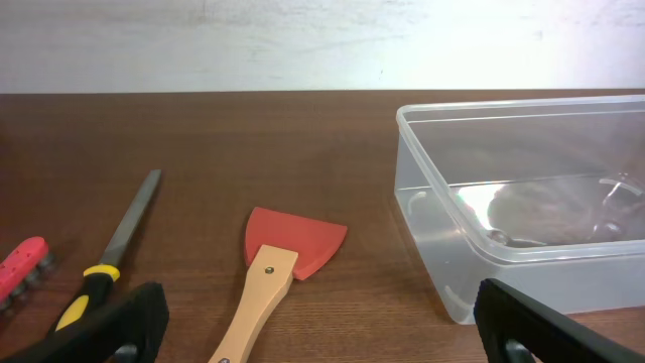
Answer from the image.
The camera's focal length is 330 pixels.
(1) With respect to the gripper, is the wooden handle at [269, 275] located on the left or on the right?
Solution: left
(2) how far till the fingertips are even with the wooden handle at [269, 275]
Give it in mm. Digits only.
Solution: 132
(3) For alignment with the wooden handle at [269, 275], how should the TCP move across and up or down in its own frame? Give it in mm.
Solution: left by 43 and down by 110
